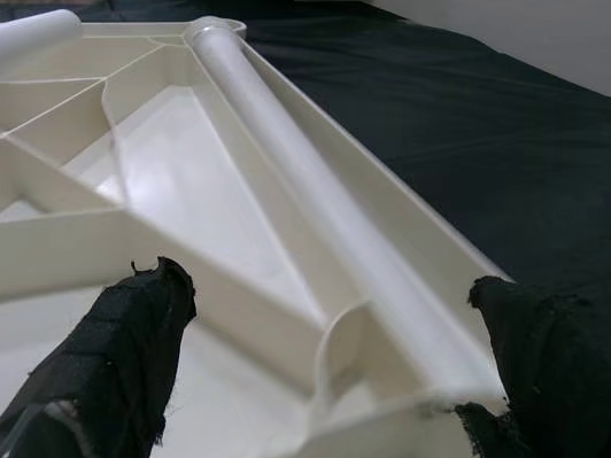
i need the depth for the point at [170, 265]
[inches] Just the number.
3.8
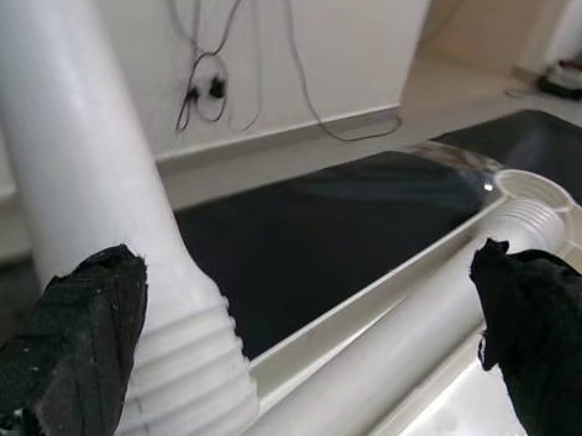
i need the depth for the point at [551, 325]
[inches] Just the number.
3.1
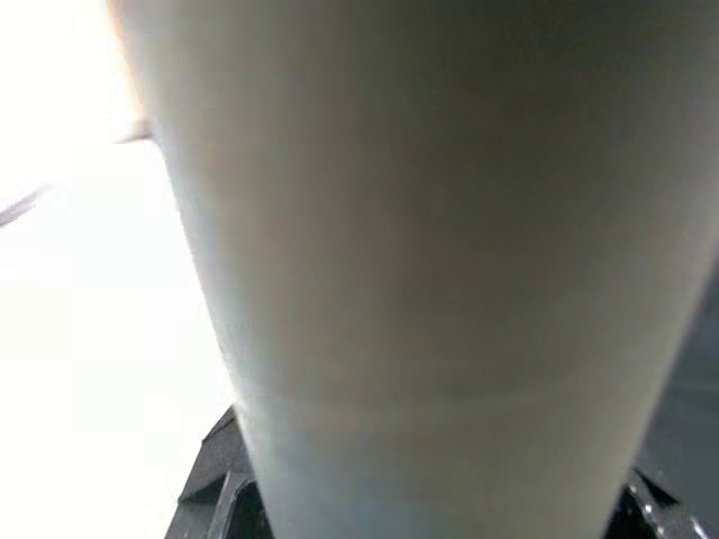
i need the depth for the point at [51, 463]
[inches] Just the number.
8.6
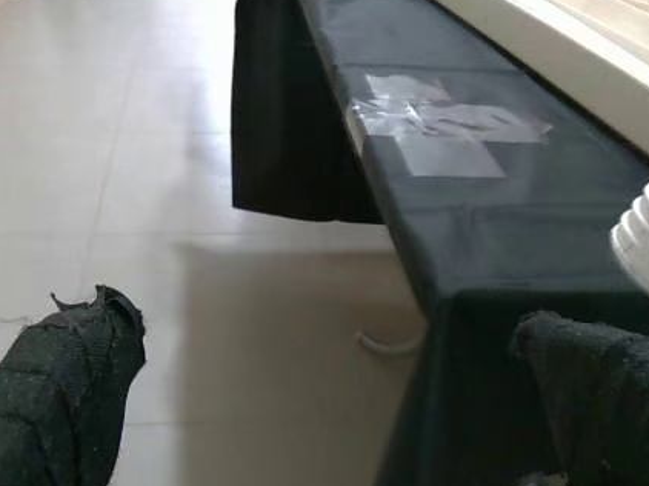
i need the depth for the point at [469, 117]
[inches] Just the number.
16.3
